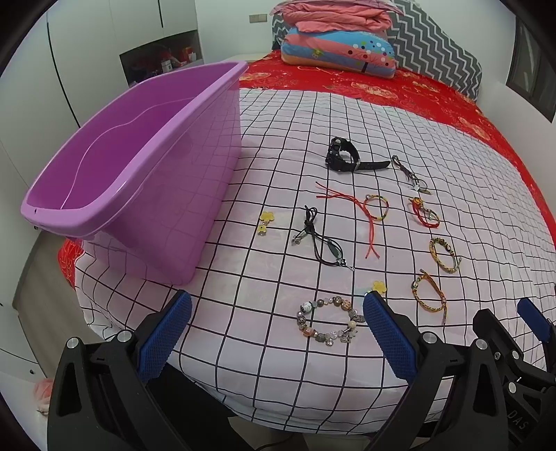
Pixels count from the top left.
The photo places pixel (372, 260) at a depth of two hundred seventy-two millimetres.
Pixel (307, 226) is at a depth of two hundred ninety-three millimetres.
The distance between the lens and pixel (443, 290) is two hundred thirty-four millimetres.
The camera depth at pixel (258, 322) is two hundred thirty millimetres.
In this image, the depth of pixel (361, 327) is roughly two hundred twenty-two millimetres.
